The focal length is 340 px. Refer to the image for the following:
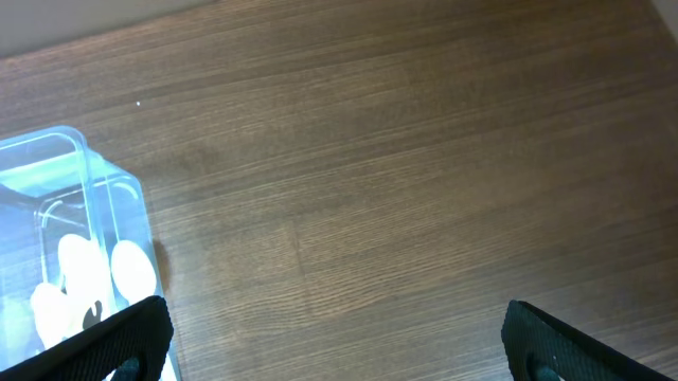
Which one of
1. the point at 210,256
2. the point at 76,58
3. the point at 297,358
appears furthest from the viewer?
the point at 76,58

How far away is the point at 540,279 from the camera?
335 millimetres

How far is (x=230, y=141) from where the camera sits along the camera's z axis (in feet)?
1.219

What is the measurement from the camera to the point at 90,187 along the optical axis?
10.38 inches

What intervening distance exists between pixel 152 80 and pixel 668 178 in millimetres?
572

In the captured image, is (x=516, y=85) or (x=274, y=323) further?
(x=516, y=85)

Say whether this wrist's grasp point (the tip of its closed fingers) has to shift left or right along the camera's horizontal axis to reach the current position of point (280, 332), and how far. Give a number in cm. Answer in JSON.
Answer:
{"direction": "left", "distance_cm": 5.3}

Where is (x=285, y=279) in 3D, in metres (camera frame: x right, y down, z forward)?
(-0.049, 0.089, 0.337)

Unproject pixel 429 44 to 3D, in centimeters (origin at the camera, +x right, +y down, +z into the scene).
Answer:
(10.9, -16.8, 39.8)

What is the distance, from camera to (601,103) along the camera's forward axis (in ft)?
1.243

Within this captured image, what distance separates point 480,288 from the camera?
0.334m

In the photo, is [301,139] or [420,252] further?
[301,139]

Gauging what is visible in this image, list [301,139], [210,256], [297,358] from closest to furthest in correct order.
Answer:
1. [297,358]
2. [210,256]
3. [301,139]

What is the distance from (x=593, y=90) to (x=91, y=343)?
0.484 meters

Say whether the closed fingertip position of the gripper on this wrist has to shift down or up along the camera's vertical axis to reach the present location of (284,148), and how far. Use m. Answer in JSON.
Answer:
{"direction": "up", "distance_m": 0.078}

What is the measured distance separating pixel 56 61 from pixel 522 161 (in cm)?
53.8

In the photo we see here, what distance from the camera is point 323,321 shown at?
32.8cm

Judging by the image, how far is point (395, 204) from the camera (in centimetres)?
35.4

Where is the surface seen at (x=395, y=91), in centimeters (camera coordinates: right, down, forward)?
(6.7, -10.9, 38.4)

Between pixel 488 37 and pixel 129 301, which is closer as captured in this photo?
pixel 129 301

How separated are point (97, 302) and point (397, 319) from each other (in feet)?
0.930

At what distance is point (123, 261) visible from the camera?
1.068 ft

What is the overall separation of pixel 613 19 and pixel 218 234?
0.516 metres

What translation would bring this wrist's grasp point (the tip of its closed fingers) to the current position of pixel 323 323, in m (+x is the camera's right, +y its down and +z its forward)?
(-0.011, 0.093, 0.233)

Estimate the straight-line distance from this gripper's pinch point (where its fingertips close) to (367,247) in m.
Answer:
0.252

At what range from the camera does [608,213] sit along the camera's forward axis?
35.0 centimetres

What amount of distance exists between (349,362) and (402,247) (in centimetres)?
12.0
